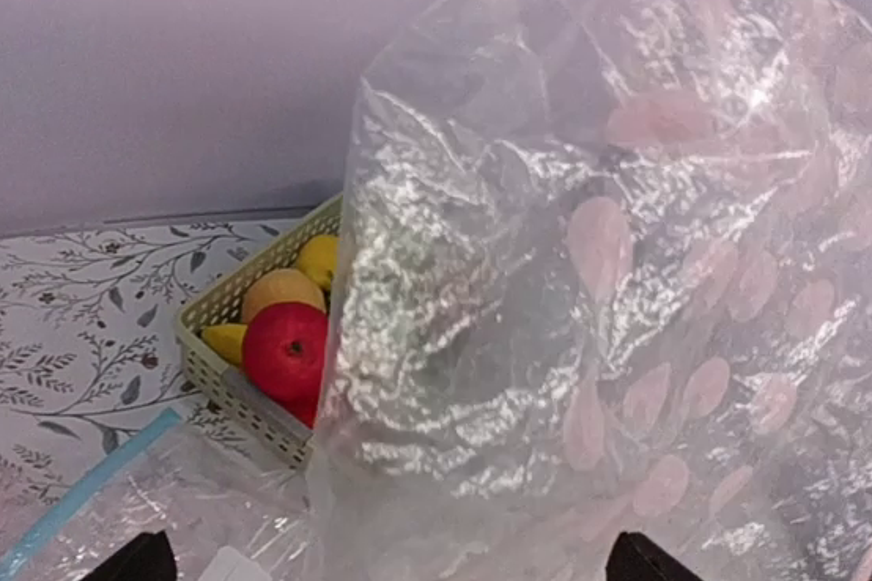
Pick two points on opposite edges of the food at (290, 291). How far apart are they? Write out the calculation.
Real size ≈ 6.9 cm
Edges: (243, 299), (319, 287)
Size in the image = √((319 - 243)² + (299 - 287)²) = 77 px
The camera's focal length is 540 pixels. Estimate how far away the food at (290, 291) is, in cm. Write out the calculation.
Depth = focal length × real size / size in the image = 540 × 6.9 / 77 = 48.4 cm
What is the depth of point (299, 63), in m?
0.504
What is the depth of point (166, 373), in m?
0.451
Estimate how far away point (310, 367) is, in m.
0.369
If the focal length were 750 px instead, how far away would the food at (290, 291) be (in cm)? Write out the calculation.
Depth = focal length × real size / size in the image = 750 × 6.9 / 77 = 67.2 cm
